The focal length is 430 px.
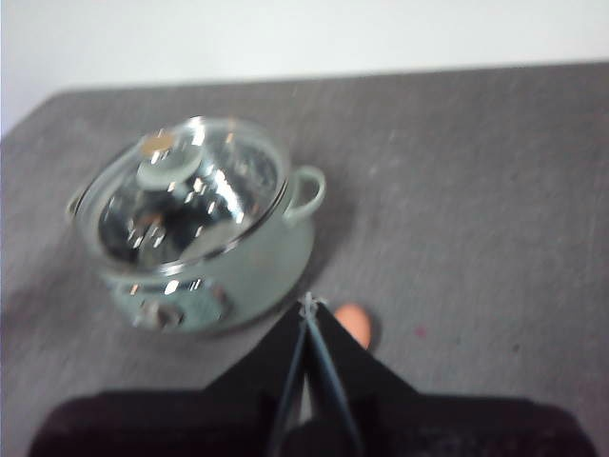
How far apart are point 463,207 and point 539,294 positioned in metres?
0.142

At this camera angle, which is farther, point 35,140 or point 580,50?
point 35,140

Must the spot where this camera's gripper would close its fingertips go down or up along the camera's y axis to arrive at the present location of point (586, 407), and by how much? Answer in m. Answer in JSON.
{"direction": "down", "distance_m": 0.129}

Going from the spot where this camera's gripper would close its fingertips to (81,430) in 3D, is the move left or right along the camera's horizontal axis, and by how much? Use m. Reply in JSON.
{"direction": "left", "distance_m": 0.028}

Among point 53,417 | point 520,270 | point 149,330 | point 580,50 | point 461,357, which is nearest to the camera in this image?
point 53,417

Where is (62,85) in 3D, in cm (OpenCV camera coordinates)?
(-59.2, -33.7, 102.1)

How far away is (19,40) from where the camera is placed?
94.5cm

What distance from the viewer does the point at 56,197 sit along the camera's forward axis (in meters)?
0.734

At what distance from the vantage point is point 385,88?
0.754 m

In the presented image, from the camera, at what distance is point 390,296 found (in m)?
0.478

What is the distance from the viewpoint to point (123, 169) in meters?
0.492

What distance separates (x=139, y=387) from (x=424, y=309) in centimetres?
31.9

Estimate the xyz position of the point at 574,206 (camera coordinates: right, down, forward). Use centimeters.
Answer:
(30.6, -2.5, 50.4)

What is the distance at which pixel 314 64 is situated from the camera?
0.815 metres

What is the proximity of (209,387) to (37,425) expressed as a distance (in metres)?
0.503

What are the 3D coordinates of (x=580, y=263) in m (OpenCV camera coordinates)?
(0.284, 0.038, 0.456)

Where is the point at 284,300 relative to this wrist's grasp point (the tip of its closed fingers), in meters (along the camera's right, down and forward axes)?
(-0.032, 0.060, 0.369)

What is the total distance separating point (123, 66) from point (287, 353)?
3.308 ft

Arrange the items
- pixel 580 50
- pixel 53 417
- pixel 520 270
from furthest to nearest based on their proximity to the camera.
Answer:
pixel 580 50 → pixel 520 270 → pixel 53 417

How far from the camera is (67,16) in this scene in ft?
2.870

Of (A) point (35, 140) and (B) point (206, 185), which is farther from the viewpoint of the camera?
(A) point (35, 140)

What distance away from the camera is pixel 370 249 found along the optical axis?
52.7cm

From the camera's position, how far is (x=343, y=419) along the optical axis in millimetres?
79

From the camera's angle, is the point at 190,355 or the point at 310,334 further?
the point at 190,355

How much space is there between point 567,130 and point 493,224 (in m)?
0.199

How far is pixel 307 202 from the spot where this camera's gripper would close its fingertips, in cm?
32.8

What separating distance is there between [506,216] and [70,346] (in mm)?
548
